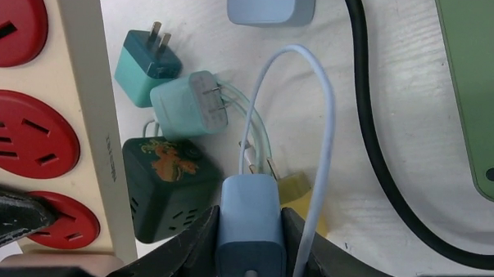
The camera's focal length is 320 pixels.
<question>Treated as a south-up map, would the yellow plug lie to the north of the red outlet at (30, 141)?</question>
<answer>yes</answer>
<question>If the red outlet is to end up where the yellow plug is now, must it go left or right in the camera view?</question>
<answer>right</answer>
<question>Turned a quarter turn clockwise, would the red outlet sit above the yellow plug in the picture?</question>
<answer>yes</answer>
